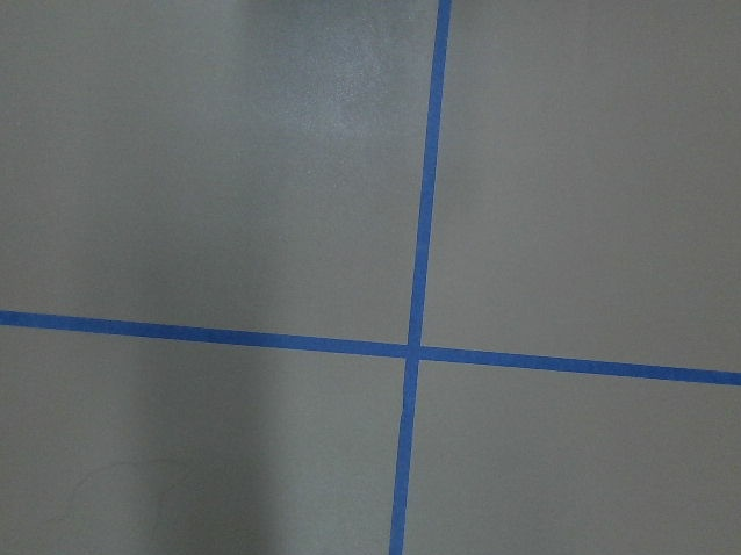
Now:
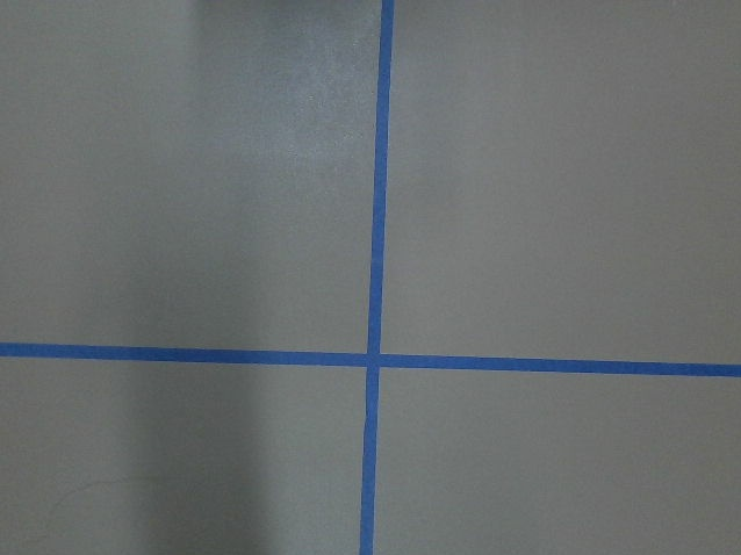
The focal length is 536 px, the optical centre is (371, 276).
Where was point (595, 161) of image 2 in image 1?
[656, 156]
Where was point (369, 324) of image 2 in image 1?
[411, 314]
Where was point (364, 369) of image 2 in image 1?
[402, 361]
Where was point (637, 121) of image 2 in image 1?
[702, 115]
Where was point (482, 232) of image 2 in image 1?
[534, 224]
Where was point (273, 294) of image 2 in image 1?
[312, 277]
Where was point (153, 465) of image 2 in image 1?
[180, 448]
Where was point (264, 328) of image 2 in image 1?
[301, 312]
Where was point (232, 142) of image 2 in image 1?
[277, 114]
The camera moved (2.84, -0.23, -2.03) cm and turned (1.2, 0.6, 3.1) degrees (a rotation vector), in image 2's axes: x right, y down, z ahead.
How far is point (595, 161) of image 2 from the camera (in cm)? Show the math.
Same point in image 1: (656, 156)
Lens distortion: small
Without the rotation = (656, 156) rotated by (-1.2, -0.6, -3.1) degrees = (641, 153)
Disparity in x = 641 - 595 = 46 px
Pixels from centre = 641 - 371 = 270 px
Depth = (focal length · move right - pixels from centre · move ahead) / disparity = (536 · 2.84 - 270 · (-2.03)) / 46 = (1522.24 - (-548.1)) / 46 = 2070.34 / 46 = 45.0 cm
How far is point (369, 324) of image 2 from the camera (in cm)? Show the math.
Same point in image 1: (411, 314)
Lens distortion: small
Without the rotation = (411, 314) rotated by (-1.2, -0.6, -3.1) degrees = (408, 323)
Disparity in x = 408 - 369 = 39 px
Pixels from centre = 408 - 371 = 37 px
Depth = (focal length · move right - pixels from centre · move ahead) / disparity = (536 · 2.84 - 37 · (-2.03)) / 39 = (1522.24 - (-75.11)) / 39 = 1597.35 / 39 = 41.0 cm
